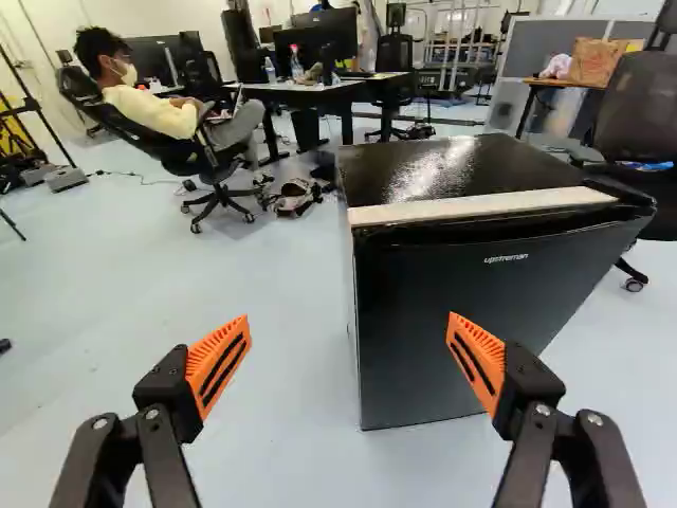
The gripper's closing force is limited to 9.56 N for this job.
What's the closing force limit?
The closing force limit is 9.56 N.

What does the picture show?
A two-fingered gripper with orange tips faces a black mini fridge in a workspace with desks, office chairs and a seated person.

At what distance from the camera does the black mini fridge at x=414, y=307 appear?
Roughly 44.1 cm.

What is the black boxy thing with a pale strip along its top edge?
It is a mini fridge.

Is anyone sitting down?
Yes, one person is.

